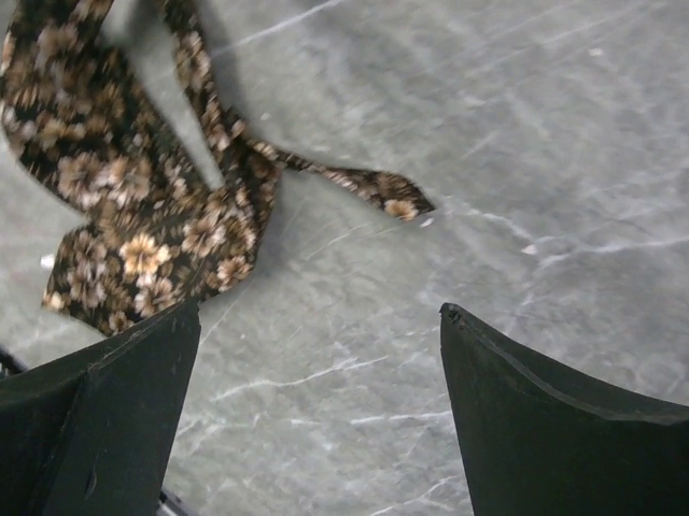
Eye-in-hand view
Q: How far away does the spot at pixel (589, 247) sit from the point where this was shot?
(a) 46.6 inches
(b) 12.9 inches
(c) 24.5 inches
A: (b)
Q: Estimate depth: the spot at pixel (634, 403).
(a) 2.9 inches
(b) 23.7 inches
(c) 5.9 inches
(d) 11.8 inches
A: (a)
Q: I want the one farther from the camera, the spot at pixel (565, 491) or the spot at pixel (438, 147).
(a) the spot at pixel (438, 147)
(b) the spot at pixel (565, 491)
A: (a)
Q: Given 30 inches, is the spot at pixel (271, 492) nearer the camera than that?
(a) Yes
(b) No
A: (a)
